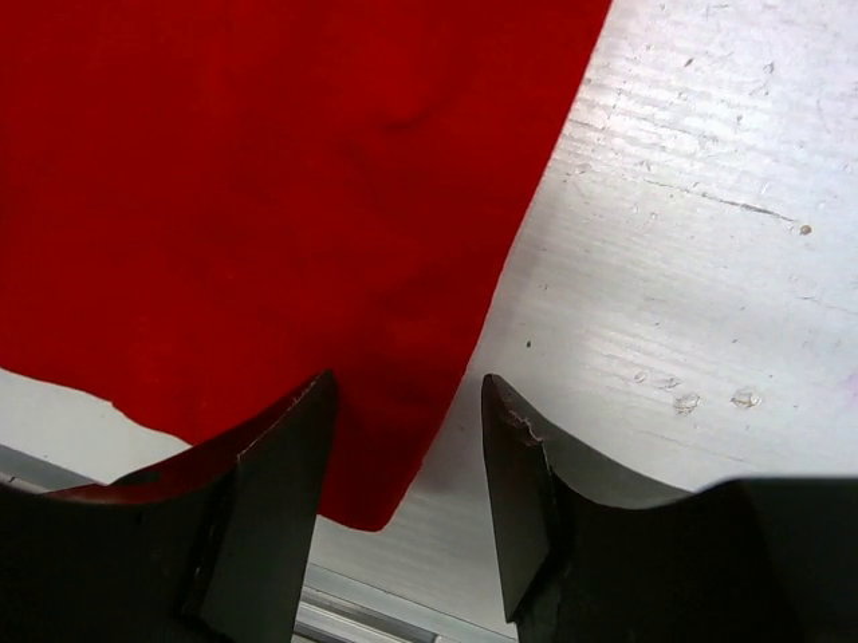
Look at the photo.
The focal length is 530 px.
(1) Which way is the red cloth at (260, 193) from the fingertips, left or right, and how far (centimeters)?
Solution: left by 4.4
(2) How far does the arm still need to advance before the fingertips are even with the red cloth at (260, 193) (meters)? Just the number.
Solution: 0.048
